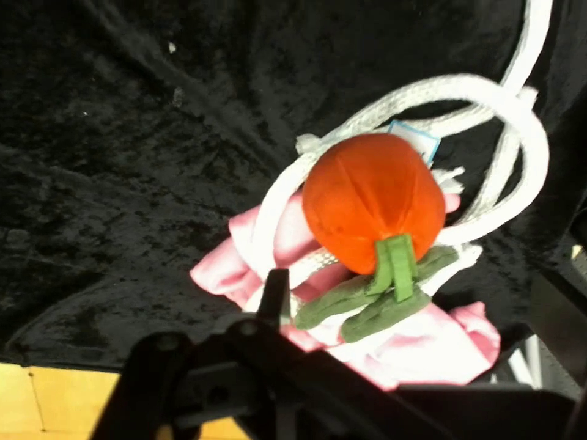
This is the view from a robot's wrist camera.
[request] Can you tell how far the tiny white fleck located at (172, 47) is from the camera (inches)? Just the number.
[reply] 10.4
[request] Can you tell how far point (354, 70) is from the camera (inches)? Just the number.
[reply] 10.7
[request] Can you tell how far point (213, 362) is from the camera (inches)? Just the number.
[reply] 4.4
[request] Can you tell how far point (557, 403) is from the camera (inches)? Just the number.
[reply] 3.4
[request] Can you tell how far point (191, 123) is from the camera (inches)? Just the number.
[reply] 11.5
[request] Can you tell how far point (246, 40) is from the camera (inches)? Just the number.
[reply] 10.3
